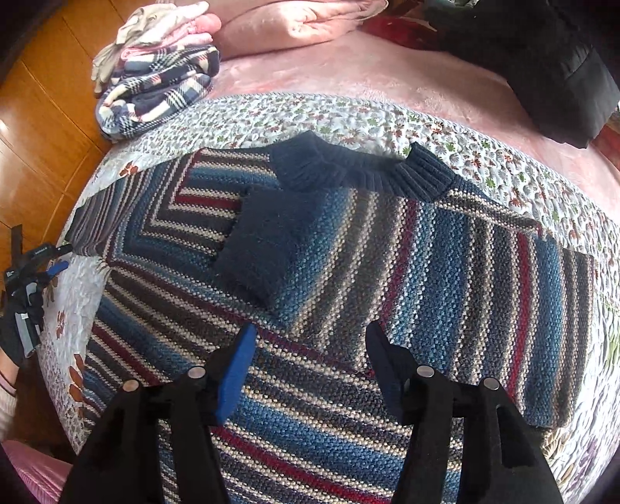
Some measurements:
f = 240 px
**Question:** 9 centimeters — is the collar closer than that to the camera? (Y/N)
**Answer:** N

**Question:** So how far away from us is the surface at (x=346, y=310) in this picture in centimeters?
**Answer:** 16.0

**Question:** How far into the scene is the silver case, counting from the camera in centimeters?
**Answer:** Can't see any silver case

